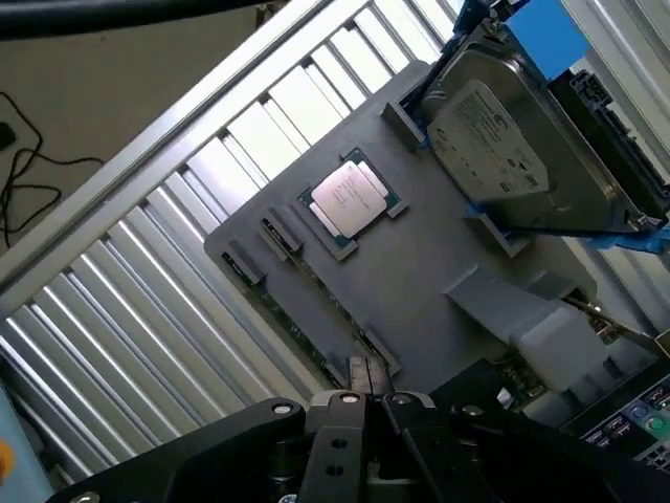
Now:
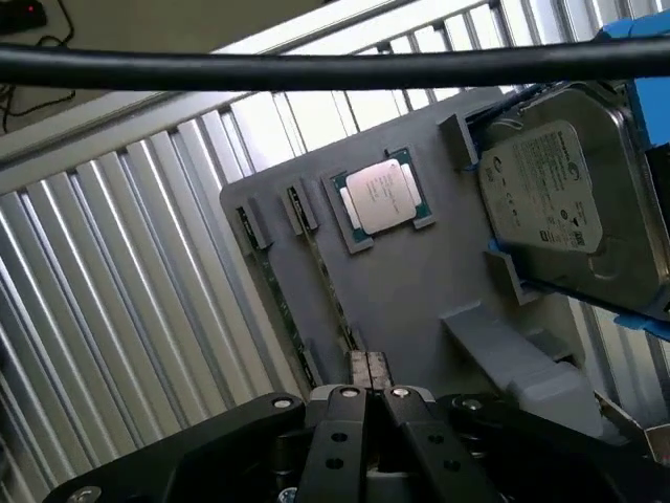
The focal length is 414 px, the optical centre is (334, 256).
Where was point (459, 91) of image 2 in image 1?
[389, 77]
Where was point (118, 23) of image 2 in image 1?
[79, 116]
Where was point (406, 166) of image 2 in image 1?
[363, 163]
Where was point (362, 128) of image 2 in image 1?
[313, 142]
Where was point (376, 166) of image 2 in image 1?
[335, 173]
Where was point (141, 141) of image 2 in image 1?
[119, 222]
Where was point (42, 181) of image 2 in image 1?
[44, 288]
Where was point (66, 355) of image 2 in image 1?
[116, 437]
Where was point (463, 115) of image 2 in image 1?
[396, 101]
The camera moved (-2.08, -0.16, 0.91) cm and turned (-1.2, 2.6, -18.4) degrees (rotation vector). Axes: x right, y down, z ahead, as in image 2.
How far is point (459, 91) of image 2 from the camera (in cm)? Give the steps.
Match in image 1: (389, 77)
Lens distortion: small
Without the rotation = (389, 77) rotated by (1.2, -2.6, 18.4) degrees = (426, 92)
Shift in x = 426 - 459 = -33 px
Pixels from centre = 426 - 334 = 92 px
Depth = (focal length * move right - pixels from centre * move ahead) / shift = (414 * (-2.08) - 92 * 0.91) / (-33) = (-861.12 - 83.72) / (-33) = -944.84 / (-33) = 28.6 cm
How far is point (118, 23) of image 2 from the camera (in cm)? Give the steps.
Match in image 1: (79, 116)
Lens distortion: small
Without the rotation = (79, 116) rotated by (1.2, -2.6, 18.4) degrees = (112, 23)
Shift in x = 112 - 118 = -6 px, too small to triangulate
Estimated depth: about 108.6 cm
